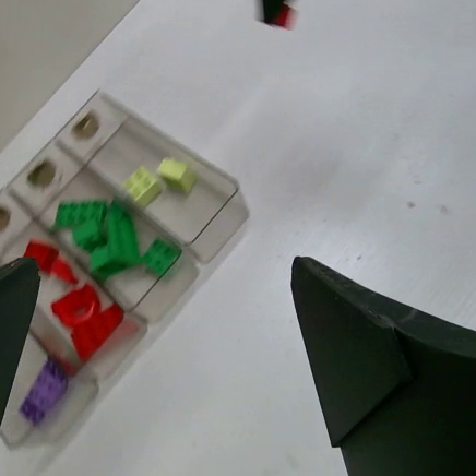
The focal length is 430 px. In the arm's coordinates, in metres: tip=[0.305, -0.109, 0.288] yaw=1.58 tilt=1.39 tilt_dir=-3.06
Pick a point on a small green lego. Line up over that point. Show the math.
Small green lego: pixel (178, 175)
Where the gripper would land: (284, 372)
Error right in the picture ≈ -0.080 m
Error up in the picture ≈ 0.202 m
Picture right, in the arm's axes = (cos(yaw), sin(yaw)) = (cos(1.58), sin(1.58)) = (-0.009, 1.000)
Picture up, in the arm's axes = (-sin(yaw), cos(yaw)) = (-1.000, -0.009)
Move = error right × picture right + error up × picture up = -0.080 × (-0.009, 1.000) + 0.202 × (-1.000, -0.009) = (-0.201, -0.082) m
Target = tip + move = (0.305, -0.109) + (-0.201, -0.082) = (0.104, -0.191) m
Distance to move = √((-0.201)² + (-0.082)²) = 0.217 m
Already lined up (within 0.02 m)? 0.217 ≥ 0.02, so no
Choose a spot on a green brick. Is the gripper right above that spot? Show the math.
Green brick: pixel (73, 213)
Where the gripper would land: (284, 372)
Error right in the picture ≈ -0.221 m
Error up in the picture ≈ 0.191 m
Picture right, in the arm's axes = (cos(yaw), sin(yaw)) = (cos(1.58), sin(1.58)) = (-0.009, 1.000)
Picture up, in the arm's axes = (-sin(yaw), cos(yaw)) = (-1.000, -0.009)
Move = error right × picture right + error up × picture up = -0.221 × (-0.009, 1.000) + 0.191 × (-1.000, -0.009) = (-0.189, -0.223) m
Target = tip + move = (0.305, -0.109) + (-0.189, -0.223) = (0.116, -0.332) m
Distance to move = √((-0.189)² + (-0.223)²) = 0.292 m
Lined up (within 0.02 m)? 0.292 ≥ 0.02, so no
